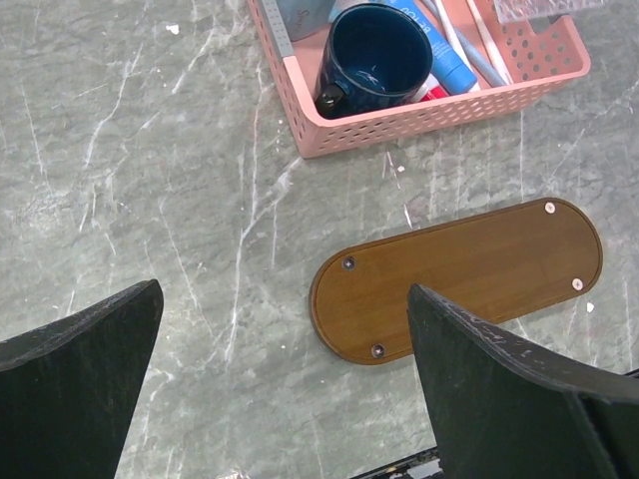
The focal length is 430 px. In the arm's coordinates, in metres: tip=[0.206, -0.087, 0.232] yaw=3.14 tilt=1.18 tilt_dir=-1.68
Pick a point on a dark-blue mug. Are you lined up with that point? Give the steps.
Dark-blue mug: at (379, 57)
Going straight down, the gripper lands at: (230, 334)
Error right in the image ~ 0.123 m
Error up in the image ~ 0.255 m
Image right, in the arm's axes = (cos(yaw), sin(yaw)) = (cos(3.14), sin(3.14)) = (-1.000, 0.002)
Image up, in the arm's axes = (-sin(yaw), cos(yaw)) = (-0.002, -1.000)
Move = error right * image right + error up * image up = 0.123 * (-1.000, 0.002) + 0.255 * (-0.002, -1.000) = (-0.124, -0.255) m
Goal = tip + move = (0.206, -0.087) + (-0.124, -0.255) = (0.082, -0.342) m
Length of the move = sqrt((-0.124)**2 + (-0.255)**2) = 0.284 m
Lined up (within 0.02 m)? 0.284 >= 0.02, so no
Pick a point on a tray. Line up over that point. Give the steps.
Tray: at (546, 57)
Going straight down, the gripper lands at: (230, 334)
Error right in the image ~ 0.301 m
Error up in the image ~ 0.278 m
Image right, in the arm's axes = (cos(yaw), sin(yaw)) = (cos(3.14), sin(3.14)) = (-1.000, 0.002)
Image up, in the arm's axes = (-sin(yaw), cos(yaw)) = (-0.002, -1.000)
Move = error right * image right + error up * image up = 0.301 * (-1.000, 0.002) + 0.278 * (-0.002, -1.000) = (-0.302, -0.277) m
Goal = tip + move = (0.206, -0.087) + (-0.302, -0.277) = (-0.096, -0.364) m
Length of the move = sqrt((-0.302)**2 + (-0.277)**2) = 0.410 m
Already lined up (within 0.02 m)? 0.410 >= 0.02, so no
